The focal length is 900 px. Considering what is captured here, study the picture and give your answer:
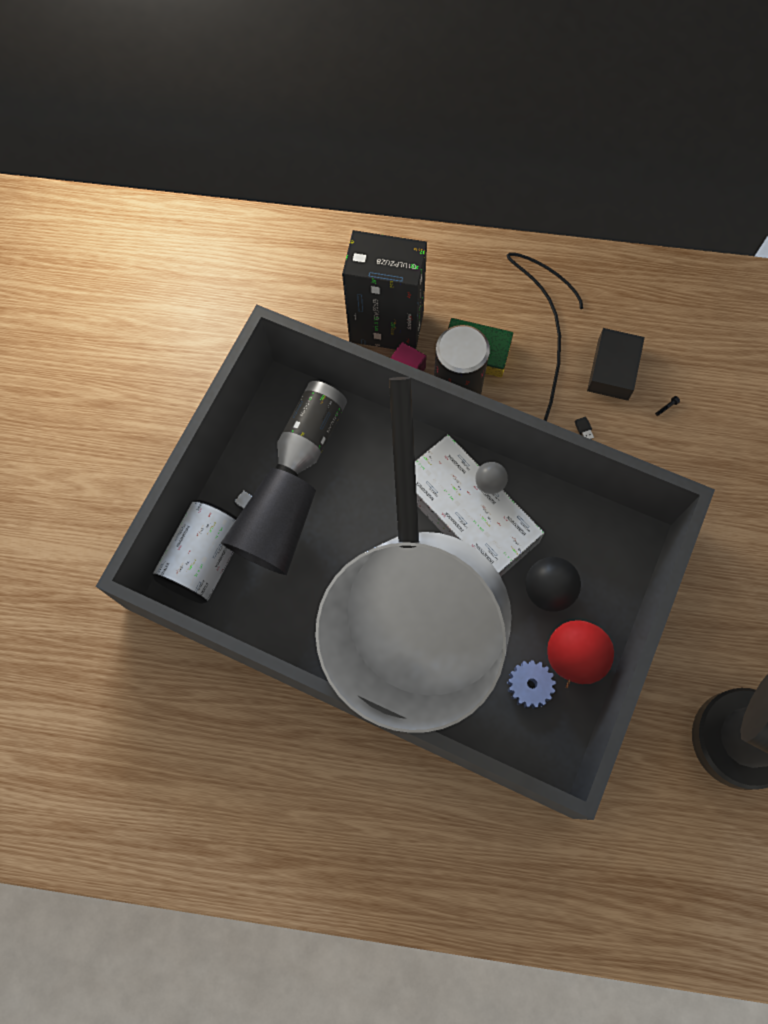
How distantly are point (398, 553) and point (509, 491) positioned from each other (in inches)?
8.40

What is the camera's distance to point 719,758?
3.383 feet

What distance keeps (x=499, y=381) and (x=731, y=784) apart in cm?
58.0

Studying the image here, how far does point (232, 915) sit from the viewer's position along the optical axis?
3.345ft

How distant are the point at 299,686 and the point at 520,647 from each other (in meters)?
0.28

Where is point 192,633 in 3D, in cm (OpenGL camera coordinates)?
(-21.7, -13.8, -101.9)

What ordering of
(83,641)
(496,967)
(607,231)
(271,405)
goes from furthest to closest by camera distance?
(496,967), (607,231), (271,405), (83,641)

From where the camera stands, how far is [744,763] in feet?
3.33

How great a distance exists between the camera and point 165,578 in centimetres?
106.7

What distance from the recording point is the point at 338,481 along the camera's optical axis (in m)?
1.18

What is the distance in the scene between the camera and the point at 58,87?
1.35m

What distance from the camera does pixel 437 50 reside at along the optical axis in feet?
3.89

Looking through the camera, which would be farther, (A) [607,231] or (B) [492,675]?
(A) [607,231]

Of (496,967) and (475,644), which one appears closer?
(475,644)

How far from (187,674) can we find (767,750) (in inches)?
25.92

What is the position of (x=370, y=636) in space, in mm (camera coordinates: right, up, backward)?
(-16, -146, -1051)

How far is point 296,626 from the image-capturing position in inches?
44.05
